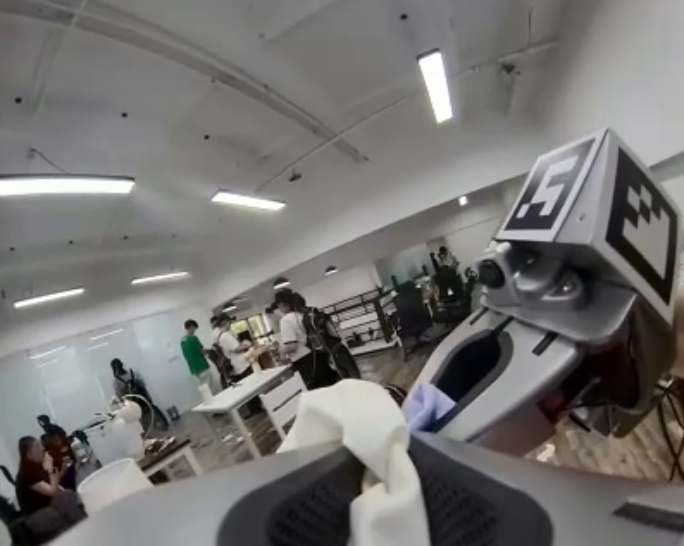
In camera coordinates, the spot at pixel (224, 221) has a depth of 510.4 cm.
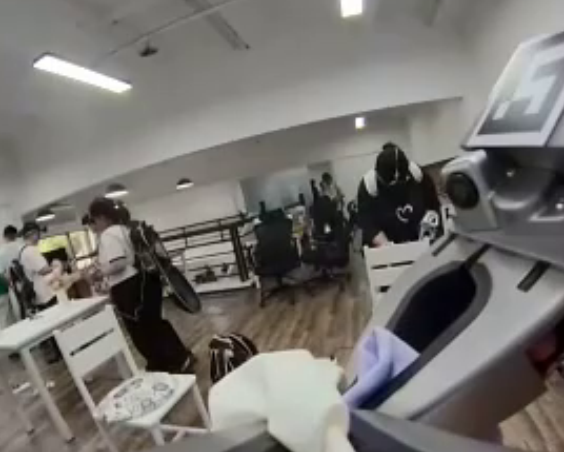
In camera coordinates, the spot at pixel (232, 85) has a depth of 405.6 cm.
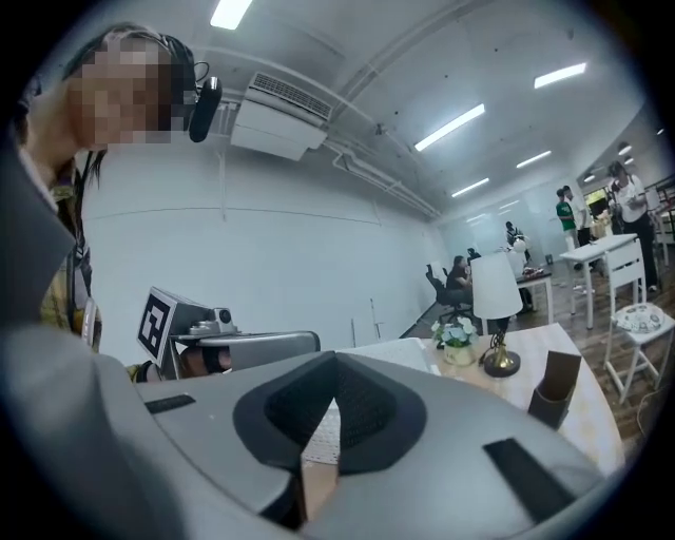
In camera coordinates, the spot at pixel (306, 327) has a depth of 150.3 cm.
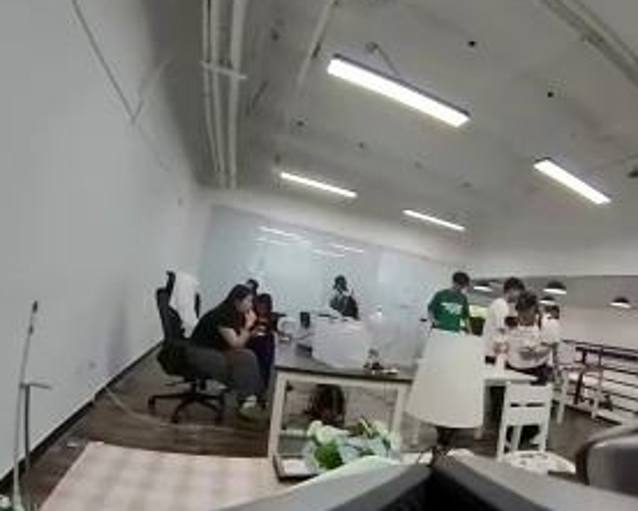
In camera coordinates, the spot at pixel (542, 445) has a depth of 150.5 cm.
